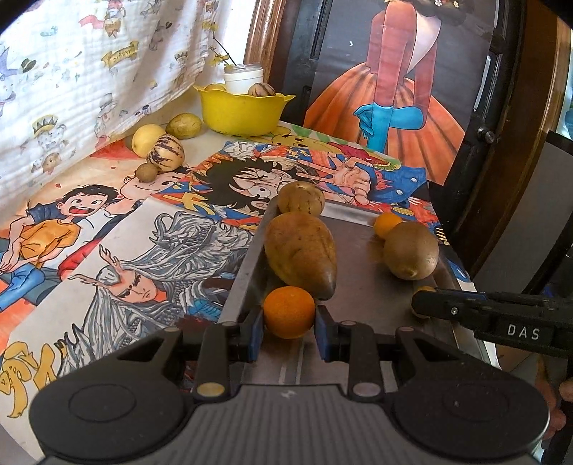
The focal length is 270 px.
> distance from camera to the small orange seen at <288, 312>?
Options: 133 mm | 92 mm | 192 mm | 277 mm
133 mm
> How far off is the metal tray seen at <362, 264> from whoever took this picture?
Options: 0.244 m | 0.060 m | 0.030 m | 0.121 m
0.244 m
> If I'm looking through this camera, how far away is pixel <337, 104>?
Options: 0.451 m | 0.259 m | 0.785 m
0.785 m
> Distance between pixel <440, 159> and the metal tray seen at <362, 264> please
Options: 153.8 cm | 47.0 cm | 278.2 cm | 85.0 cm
85.0 cm
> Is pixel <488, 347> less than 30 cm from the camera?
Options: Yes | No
Yes
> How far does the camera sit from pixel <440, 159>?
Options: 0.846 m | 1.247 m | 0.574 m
0.846 m
